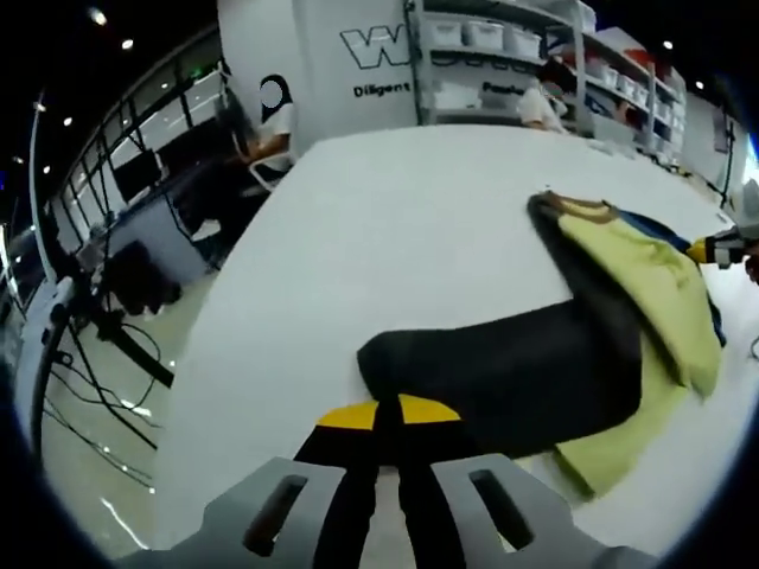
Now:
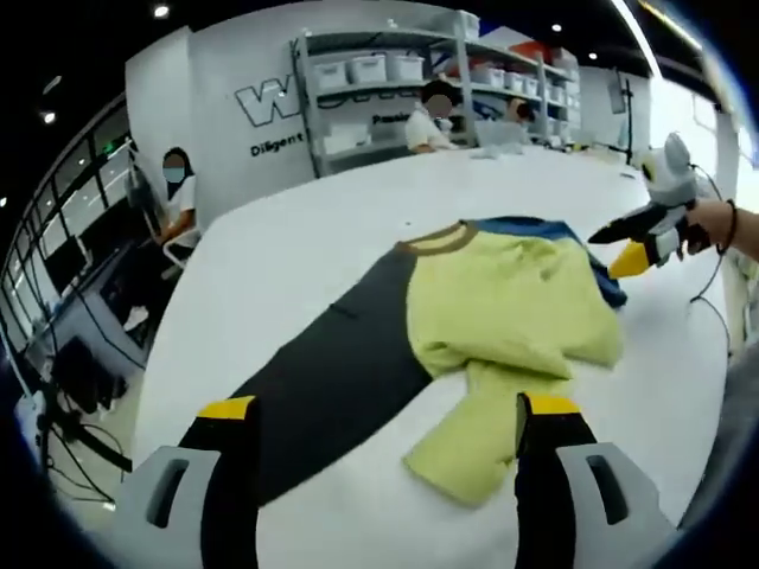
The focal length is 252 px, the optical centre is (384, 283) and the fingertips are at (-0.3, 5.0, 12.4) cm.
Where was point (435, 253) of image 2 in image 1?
[584, 218]
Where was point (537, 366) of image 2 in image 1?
[677, 366]
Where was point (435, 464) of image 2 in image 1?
[585, 450]
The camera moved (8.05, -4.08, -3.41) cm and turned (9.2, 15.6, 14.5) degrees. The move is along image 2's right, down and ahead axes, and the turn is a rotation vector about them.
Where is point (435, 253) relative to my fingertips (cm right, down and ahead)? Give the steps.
In image 1: (584, 218)
Lens distortion: too large to triangulate
Depth by eye ≈ 34.0 cm
Right of the camera ≈ 7.1 cm
Down from the camera ≈ -4.2 cm
Offset = (right, down, depth) − fingertips = (7.1, -4.2, 34.0) − (-0.3, 5.0, 12.4) = (7.4, -9.2, 21.6) cm
Between the fingers? no
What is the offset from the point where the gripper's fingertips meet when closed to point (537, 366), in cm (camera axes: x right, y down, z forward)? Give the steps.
In image 1: (677, 366)
Lens distortion: too large to triangulate
Depth by eye ≈ 16.4 cm
Right of the camera ≈ 12.1 cm
Down from the camera ≈ 6.5 cm
Offset = (right, down, depth) − fingertips = (12.1, 6.5, 16.4) − (-0.3, 5.0, 12.4) = (12.4, 1.5, 4.0) cm
Between the fingers? no
